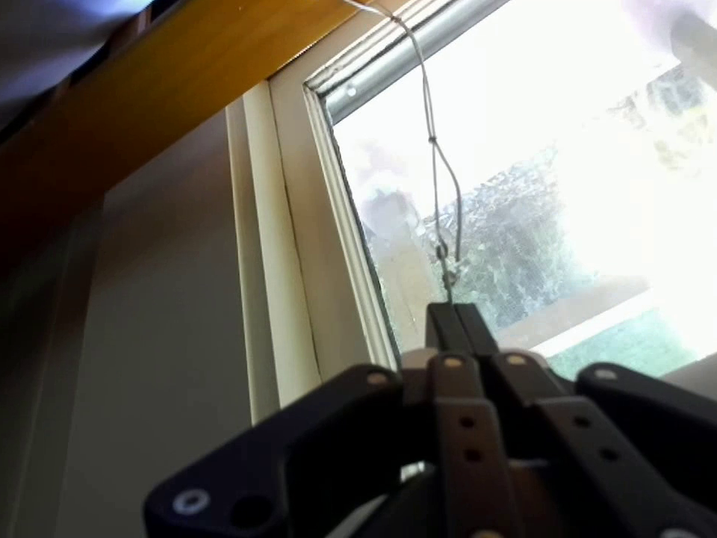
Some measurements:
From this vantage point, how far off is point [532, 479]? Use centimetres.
Maybe 9.2 centimeters.
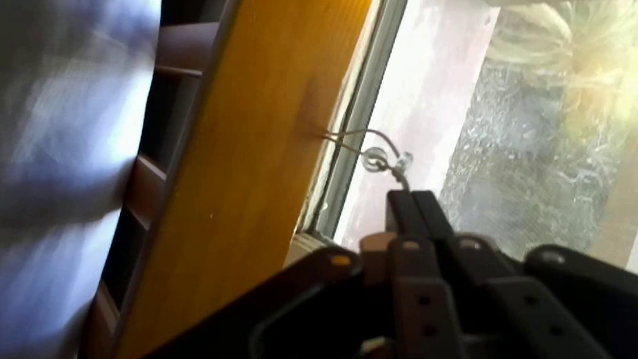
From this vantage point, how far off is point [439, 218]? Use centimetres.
Maybe 14.7 centimeters.
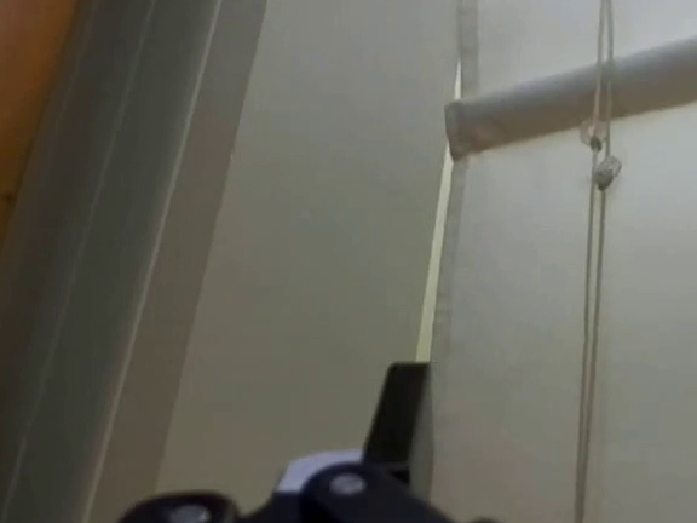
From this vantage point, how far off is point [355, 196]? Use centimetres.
Maybe 40.3 centimeters.
